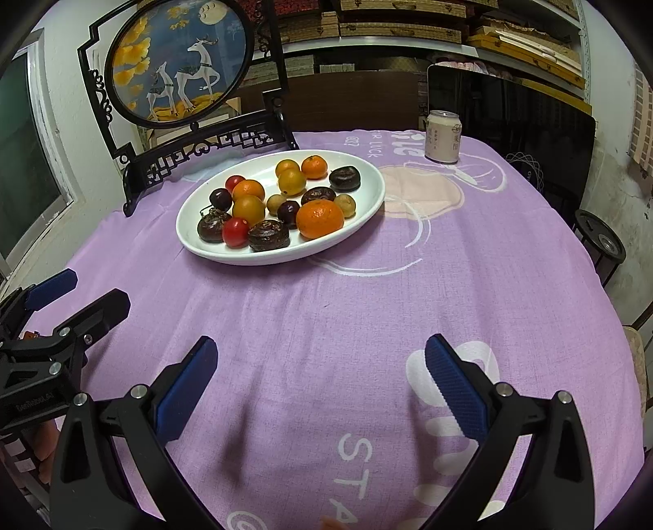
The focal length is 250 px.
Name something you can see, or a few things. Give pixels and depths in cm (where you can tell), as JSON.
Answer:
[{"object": "black-framed round deer screen", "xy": [180, 61]}, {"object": "white oval plate", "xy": [367, 179], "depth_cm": 30.8}, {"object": "drink can", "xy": [443, 137], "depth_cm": 35.2}]

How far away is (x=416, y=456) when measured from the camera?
11.1 cm

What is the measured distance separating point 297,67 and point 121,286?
1.155 meters

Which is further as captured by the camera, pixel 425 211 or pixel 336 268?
pixel 425 211

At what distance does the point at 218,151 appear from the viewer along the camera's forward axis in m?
0.470

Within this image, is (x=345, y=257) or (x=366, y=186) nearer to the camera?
(x=345, y=257)

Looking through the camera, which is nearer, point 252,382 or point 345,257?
point 252,382

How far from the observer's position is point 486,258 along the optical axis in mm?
213

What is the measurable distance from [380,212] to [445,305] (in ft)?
0.468

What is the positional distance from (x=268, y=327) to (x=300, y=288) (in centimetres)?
4.6

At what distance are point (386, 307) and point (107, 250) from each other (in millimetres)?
450

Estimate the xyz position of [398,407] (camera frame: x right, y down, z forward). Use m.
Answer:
(0.048, 0.091, 0.138)

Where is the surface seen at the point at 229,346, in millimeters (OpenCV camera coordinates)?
(-74, 64, 182)

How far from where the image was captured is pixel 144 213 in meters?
0.389

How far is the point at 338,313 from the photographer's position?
0.645ft

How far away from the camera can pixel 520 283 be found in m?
0.185

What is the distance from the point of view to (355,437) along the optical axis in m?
0.128

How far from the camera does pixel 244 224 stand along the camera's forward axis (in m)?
0.245
